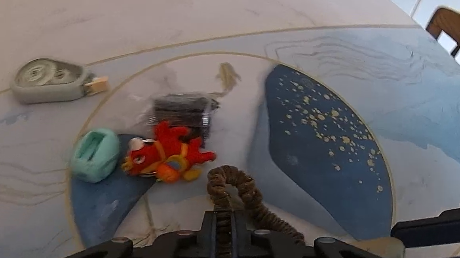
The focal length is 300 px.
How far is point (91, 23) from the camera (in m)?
0.287
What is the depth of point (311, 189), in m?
0.199
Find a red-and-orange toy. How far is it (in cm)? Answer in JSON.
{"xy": [166, 157], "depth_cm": 17.8}
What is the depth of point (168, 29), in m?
0.288
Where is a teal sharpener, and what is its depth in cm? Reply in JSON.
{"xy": [96, 152], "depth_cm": 17.3}
